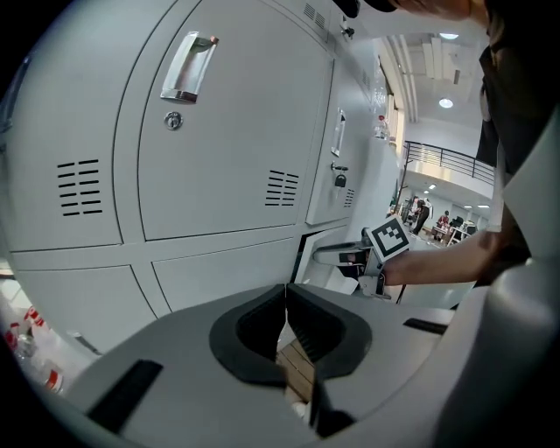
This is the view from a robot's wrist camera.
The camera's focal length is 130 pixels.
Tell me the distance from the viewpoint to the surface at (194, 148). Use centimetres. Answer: Close to 12.4 centimetres.
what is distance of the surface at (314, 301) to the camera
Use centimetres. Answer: 6.9 centimetres from the camera.
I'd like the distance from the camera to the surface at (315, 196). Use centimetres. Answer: Roughly 28.2 centimetres from the viewpoint.
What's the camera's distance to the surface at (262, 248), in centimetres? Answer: I'd estimate 24.7 centimetres.
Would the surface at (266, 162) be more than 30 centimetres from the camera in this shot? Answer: No.
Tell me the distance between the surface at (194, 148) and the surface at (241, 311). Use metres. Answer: About 0.168 metres apart.
